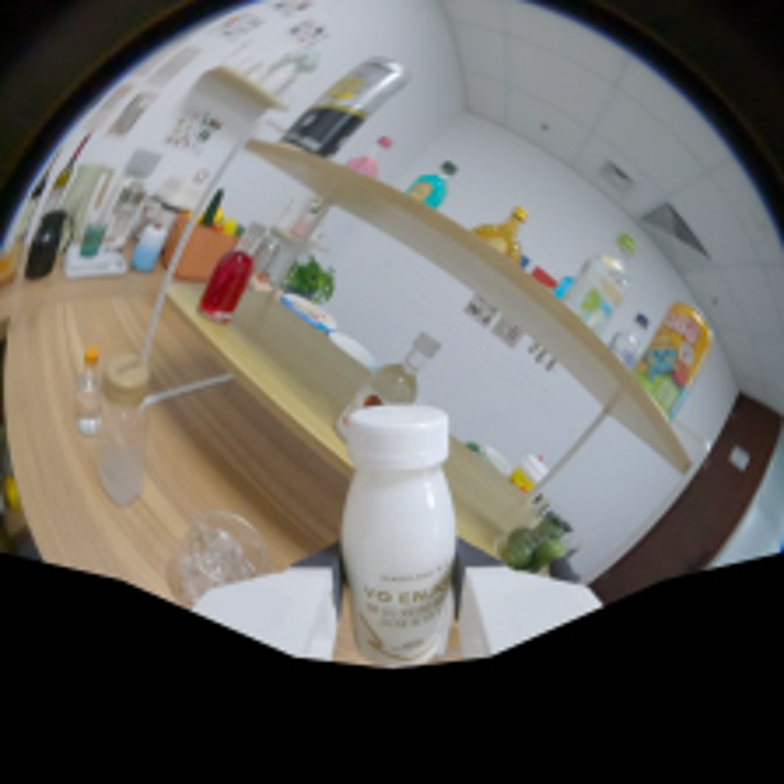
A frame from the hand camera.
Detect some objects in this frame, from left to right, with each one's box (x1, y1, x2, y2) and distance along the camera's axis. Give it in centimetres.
- clear glass bowl: [168, 511, 266, 609], 19.2 cm
- wooden shelf: [168, 284, 525, 553], 27.0 cm
- red bottle: [200, 231, 262, 322], 22.9 cm
- wooden shelf: [248, 140, 690, 472], 19.0 cm
- clear glass bottle: [273, 192, 329, 242], 129.4 cm
- green potted plant: [284, 256, 336, 304], 136.6 cm
- clear glass bottle: [336, 332, 441, 441], 21.2 cm
- clear glass bottle: [346, 136, 392, 178], 28.3 cm
- clear glass bottle: [406, 161, 458, 210], 27.0 cm
- yellow bottle: [472, 206, 528, 262], 26.7 cm
- clear glass bottle: [564, 234, 637, 336], 16.2 cm
- clear glass bottle: [609, 315, 648, 368], 24.4 cm

